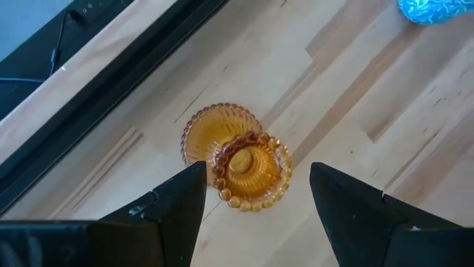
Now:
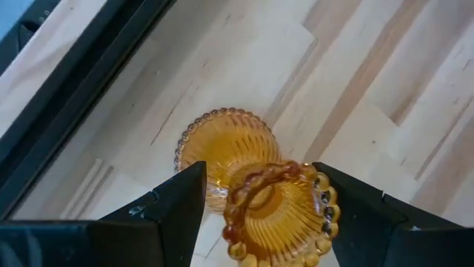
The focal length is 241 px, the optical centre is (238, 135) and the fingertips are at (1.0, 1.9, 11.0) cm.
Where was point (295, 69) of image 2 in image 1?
[295, 83]
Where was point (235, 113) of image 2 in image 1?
[236, 108]
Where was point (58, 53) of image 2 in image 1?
[121, 42]
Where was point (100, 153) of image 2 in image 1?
[135, 123]
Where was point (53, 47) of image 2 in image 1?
[119, 37]
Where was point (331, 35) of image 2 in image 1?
[327, 61]
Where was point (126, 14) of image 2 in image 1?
[176, 23]
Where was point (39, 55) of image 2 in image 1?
[108, 41]
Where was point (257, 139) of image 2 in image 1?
[248, 128]
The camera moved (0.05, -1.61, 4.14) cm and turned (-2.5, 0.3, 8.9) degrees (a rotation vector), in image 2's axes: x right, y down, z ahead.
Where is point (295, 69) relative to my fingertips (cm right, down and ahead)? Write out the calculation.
Same point in image 1: (295, 83)
Lens distortion: small, but the point shifts too little to triangulate reliably
Estimated depth ≈ 16.6 cm
Right of the camera = (x - centre x) · depth / focal length = (295 - 238) · 16.6 / 241 = 3.9 cm
Down from the camera = (y - centre y) · depth / focal length = (69 - 135) · 16.6 / 241 = -4.5 cm
From the fingertips = (right, down, depth) - fingertips = (3.9, -4.5, 16.6) - (1.0, 1.9, 11.0) = (2.9, -6.4, 5.6) cm
Would the fingertips close on that exact spot? no
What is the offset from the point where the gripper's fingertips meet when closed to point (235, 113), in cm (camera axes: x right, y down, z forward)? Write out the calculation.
Same point in image 1: (236, 108)
Lens distortion: small
Corrected for the turn = (236, 108) rotated by (2.5, -0.3, -8.9) degrees = (230, 98)
Disparity in y = 98 - 113 = -15 px
Pixels from centre = 98 - 135 = -37 px
Depth = (focal length · move down - pixels from centre · move ahead) / disparity = (241 · (-1.61) - (-37) · 4.14) / (-15) = (-388.01 - (-153.18)) / (-15) = -234.83 / (-15) = 15.7 cm
Right of the camera = (x - centre x) · depth / focal length = (235 - 238) · 15.7 / 241 = -0.2 cm
Down from the camera = (y - centre y) · depth / focal length = (113 - 135) · 15.7 / 241 = -1.4 cm
From the fingertips = (right, down, depth) - fingertips = (-0.2, -1.4, 15.7) - (1.0, 1.9, 11.0) = (-1.2, -3.3, 4.7) cm
Would the fingertips close on that exact spot? no
